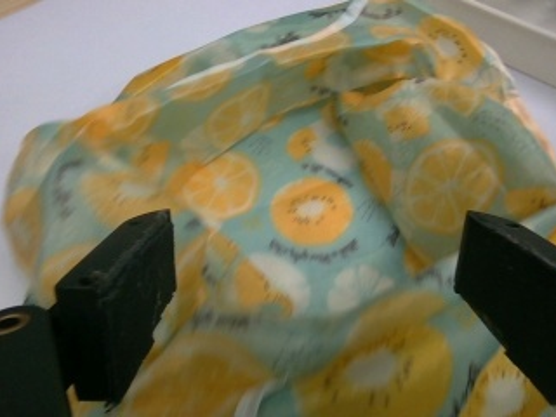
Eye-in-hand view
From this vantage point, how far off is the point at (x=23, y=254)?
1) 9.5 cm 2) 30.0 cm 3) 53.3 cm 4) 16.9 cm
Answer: 4)
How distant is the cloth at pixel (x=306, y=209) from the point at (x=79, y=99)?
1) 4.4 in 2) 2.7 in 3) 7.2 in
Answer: 3)
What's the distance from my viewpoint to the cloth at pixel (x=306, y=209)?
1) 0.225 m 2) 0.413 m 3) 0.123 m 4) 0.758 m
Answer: 1)
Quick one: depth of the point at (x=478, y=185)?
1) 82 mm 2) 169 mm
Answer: 2)
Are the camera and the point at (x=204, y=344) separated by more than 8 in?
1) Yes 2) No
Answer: 2)
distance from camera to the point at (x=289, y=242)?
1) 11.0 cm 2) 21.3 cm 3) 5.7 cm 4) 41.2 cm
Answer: 2)
